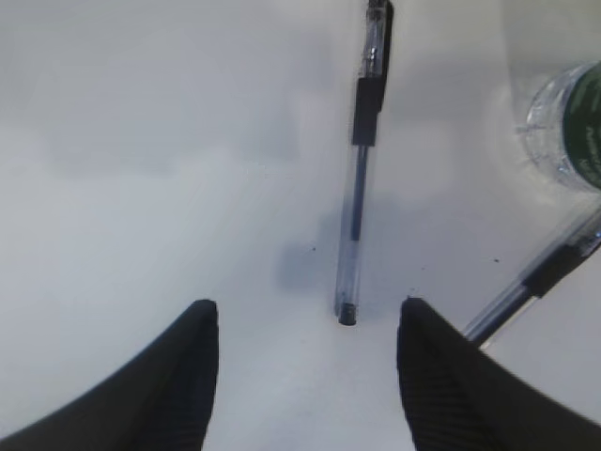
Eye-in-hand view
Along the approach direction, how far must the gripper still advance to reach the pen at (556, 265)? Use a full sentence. The fingertips would draw even with the pen at (556, 265) after a forward move of 106 millimetres.
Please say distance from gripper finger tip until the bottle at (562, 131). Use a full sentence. Distance from the claw tips to the bottle at (562, 131) is estimated at 152 millimetres.
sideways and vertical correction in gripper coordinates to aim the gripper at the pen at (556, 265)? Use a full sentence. Move the gripper 124 millimetres to the right and 36 millimetres down.
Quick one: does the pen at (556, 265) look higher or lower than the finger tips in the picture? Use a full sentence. In the picture, the pen at (556, 265) appears higher than the finger tips.
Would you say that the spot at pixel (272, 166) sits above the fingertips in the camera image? Yes.
